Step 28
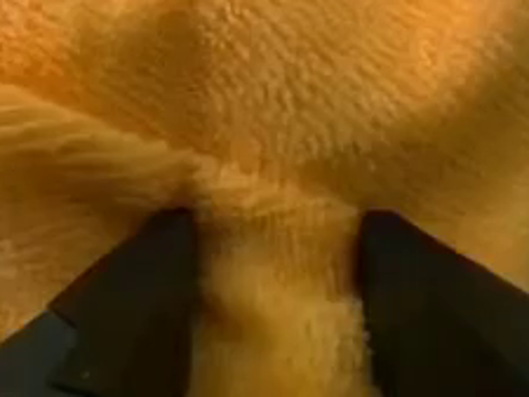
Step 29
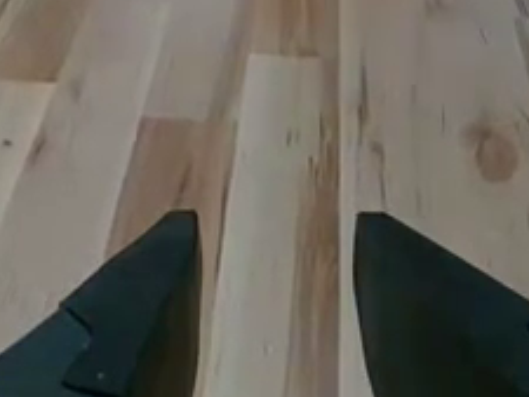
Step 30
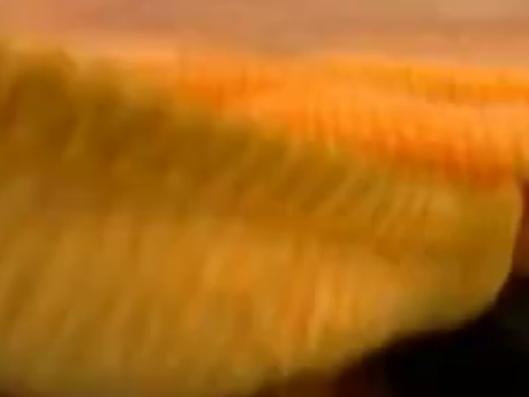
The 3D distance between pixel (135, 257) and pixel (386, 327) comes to 1.0 in.
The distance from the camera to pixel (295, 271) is 2.5 in.
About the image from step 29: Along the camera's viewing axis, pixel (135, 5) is 15.5 in out.
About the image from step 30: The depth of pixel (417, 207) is 2.8 in.
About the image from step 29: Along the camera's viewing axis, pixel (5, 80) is 13.9 in out.
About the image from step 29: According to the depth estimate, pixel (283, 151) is 12.9 in from the camera.
